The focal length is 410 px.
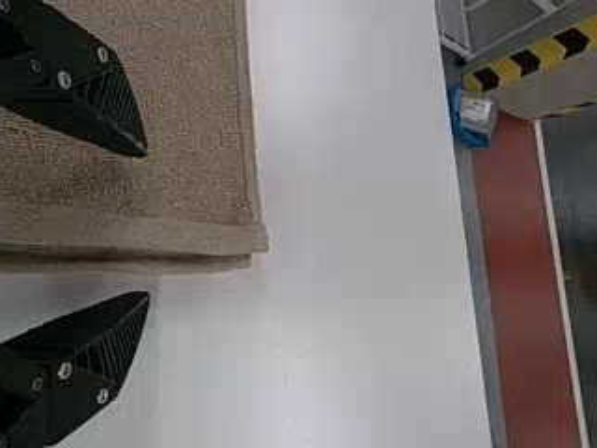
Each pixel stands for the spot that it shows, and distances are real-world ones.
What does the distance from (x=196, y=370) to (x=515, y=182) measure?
257.4 centimetres

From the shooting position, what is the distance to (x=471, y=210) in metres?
2.02

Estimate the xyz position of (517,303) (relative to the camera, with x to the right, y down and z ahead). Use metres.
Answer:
(1.180, 0.428, 2.180)

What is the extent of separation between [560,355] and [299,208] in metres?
2.76

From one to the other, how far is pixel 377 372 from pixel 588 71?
2308mm

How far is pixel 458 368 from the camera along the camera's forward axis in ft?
1.19

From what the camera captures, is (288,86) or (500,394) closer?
(288,86)

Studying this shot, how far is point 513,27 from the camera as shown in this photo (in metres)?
1.90

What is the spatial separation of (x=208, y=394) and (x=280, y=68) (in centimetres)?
22.0

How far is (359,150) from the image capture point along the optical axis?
1.072 ft

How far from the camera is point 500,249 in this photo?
2152 millimetres

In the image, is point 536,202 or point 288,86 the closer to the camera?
point 288,86

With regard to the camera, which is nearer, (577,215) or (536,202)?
(536,202)

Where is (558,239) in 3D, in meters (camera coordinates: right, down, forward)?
(1.719, 0.106, 2.671)

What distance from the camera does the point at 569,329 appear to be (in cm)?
256.0

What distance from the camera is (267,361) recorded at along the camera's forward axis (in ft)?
0.81

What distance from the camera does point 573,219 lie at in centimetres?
289.1

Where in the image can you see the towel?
[193,120]
